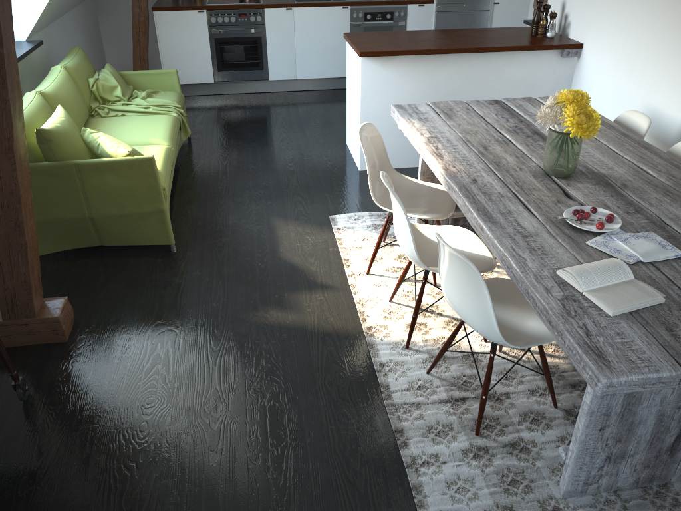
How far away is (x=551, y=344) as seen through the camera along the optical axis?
2.82m

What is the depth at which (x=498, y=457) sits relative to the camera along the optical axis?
7.37 ft

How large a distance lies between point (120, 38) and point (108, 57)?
0.86 feet

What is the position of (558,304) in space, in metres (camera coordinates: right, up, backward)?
(0.66, -0.15, -1.78)

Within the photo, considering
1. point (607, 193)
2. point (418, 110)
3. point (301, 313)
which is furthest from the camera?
point (418, 110)

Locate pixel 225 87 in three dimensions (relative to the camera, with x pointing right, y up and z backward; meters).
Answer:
(-1.25, 1.84, -6.45)

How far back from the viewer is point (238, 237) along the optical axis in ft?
12.3

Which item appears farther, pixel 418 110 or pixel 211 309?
pixel 418 110

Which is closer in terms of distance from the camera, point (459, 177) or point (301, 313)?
point (459, 177)

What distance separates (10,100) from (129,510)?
160 centimetres

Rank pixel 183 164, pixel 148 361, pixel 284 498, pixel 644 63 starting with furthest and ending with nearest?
pixel 183 164 → pixel 644 63 → pixel 148 361 → pixel 284 498

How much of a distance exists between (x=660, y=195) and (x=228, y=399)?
199cm

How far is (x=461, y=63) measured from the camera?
4.34 m

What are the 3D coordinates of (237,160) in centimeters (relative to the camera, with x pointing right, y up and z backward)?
(-85, 78, -485)

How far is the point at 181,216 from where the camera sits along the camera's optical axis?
3982mm

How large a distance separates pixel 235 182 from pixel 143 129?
75cm

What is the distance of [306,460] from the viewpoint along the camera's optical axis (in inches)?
88.4

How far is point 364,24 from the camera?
6240 millimetres

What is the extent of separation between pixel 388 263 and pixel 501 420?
1.27 meters

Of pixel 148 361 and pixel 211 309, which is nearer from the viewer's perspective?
pixel 148 361

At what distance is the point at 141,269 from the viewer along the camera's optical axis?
341 cm

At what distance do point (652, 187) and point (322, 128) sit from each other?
3499 mm

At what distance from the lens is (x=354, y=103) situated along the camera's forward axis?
460cm
